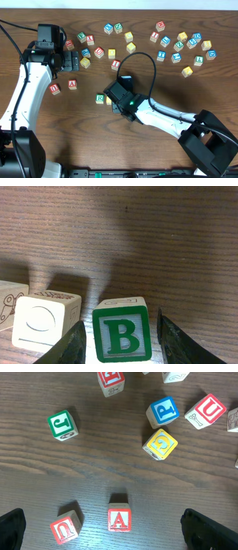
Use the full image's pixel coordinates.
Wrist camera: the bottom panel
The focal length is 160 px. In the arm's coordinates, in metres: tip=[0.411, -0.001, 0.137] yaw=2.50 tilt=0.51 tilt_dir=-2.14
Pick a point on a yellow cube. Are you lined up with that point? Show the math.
Yellow cube: pixel (160, 444)
Where the gripper would land: (104, 488)
Offset right in the picture ≈ 0.071 m
Offset up in the picture ≈ 0.062 m
Picture right, in the arm's axes = (cos(yaw), sin(yaw)) = (cos(2.50), sin(2.50)) = (-0.801, 0.598)
Picture up, in the arm's axes = (-sin(yaw), cos(yaw)) = (-0.598, -0.801)
Move = offset right × picture right + offset up × picture up = 0.071 × (-0.801, 0.598) + 0.062 × (-0.598, -0.801) = (-0.094, -0.007) m
New position = tip + move = (0.411, -0.001) + (-0.094, -0.007) = (0.317, -0.008) m
Length of the move = √((-0.094)² + (-0.007)²) = 0.094 m
Lined up (within 0.02 m)? 0.094 ≥ 0.02, so no
